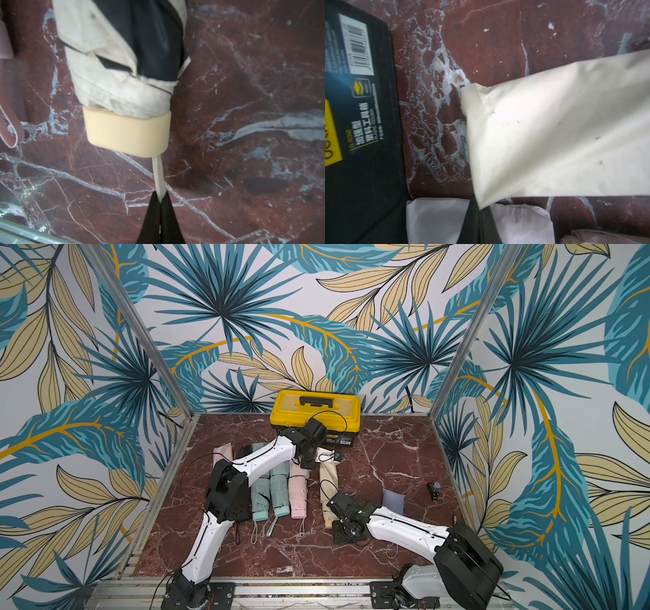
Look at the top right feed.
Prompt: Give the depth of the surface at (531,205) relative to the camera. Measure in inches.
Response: roughly 5.5 inches

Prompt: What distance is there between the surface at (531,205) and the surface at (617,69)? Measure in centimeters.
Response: roughly 12.5 centimeters

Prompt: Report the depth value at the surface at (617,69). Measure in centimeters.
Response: roughly 9.5 centimeters

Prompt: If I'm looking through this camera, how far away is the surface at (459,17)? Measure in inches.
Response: roughly 4.8 inches

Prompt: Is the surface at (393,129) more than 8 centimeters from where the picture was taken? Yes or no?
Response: yes

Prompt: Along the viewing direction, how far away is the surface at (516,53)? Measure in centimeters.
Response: roughly 11.6 centimeters

